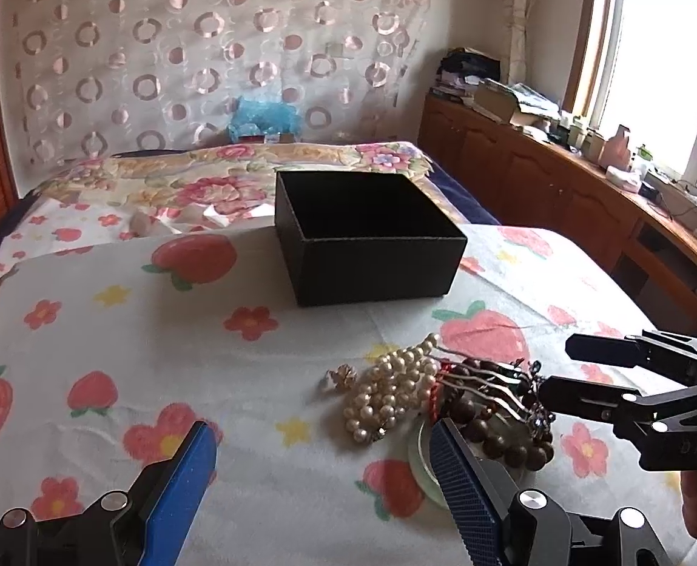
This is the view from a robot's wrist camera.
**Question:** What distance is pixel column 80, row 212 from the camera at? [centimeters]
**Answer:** 81.0 cm.

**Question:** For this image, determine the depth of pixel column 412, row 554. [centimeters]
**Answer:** 13.8 cm.

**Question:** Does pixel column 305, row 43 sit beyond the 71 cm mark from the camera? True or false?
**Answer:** True.

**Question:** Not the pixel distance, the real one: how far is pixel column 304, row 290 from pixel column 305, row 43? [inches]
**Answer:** 77.7 in.

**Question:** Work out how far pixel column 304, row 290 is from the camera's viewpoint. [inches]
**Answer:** 10.1 in.

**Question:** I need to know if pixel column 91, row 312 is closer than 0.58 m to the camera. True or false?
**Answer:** True.

